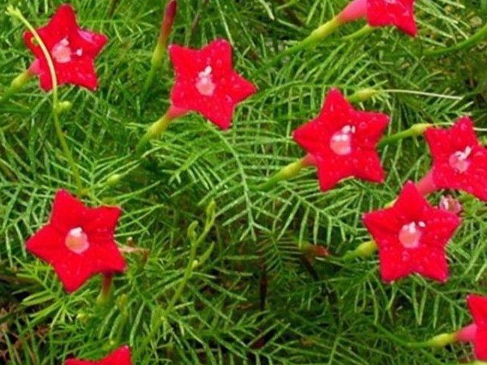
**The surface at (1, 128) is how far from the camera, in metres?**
Roughly 0.434 m.

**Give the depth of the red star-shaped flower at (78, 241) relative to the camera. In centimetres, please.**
Roughly 37.1 cm.

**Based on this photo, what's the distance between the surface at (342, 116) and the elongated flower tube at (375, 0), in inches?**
Roughly 1.3 in.

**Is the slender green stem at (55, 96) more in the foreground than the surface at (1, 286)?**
Yes.

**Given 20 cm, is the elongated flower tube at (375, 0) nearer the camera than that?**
No.

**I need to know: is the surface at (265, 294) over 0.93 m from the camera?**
No.

